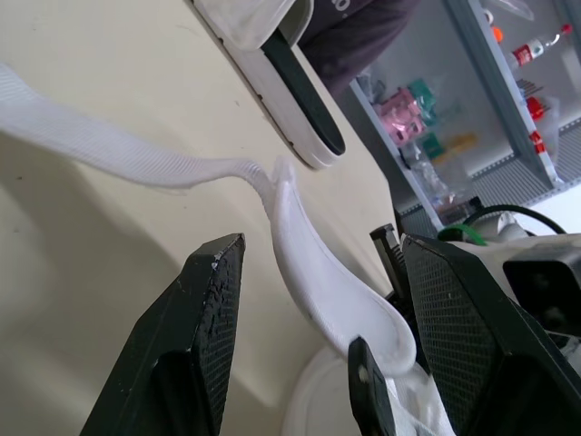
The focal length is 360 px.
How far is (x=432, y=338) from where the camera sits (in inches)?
3.32

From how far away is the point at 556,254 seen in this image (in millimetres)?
172

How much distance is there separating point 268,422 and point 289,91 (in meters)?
0.24

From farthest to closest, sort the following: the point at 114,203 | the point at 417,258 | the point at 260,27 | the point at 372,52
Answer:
the point at 372,52, the point at 260,27, the point at 114,203, the point at 417,258

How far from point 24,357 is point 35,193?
1.89 inches

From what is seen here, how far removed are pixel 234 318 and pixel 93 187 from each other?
7.3cm

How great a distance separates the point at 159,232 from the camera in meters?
0.14

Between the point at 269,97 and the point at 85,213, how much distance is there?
0.20m

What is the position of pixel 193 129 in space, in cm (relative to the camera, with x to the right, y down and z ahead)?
(-5.3, -4.8, 19.6)

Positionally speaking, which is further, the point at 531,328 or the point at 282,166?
the point at 282,166

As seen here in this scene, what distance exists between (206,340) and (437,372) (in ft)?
0.18

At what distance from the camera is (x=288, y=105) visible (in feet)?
0.96

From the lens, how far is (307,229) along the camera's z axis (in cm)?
10.9

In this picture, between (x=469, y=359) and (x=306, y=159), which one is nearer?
(x=469, y=359)

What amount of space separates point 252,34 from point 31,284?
0.24m

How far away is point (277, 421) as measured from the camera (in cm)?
13.9

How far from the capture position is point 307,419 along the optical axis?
141mm

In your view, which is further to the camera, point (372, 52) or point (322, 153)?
point (372, 52)

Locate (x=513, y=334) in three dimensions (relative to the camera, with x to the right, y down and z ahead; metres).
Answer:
(0.038, 0.020, 0.060)

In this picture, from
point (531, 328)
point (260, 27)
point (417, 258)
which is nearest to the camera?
point (531, 328)

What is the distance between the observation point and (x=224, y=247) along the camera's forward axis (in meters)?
0.09

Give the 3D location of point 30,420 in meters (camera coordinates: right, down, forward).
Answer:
(-0.060, 0.047, 0.082)

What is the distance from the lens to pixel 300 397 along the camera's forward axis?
0.493ft
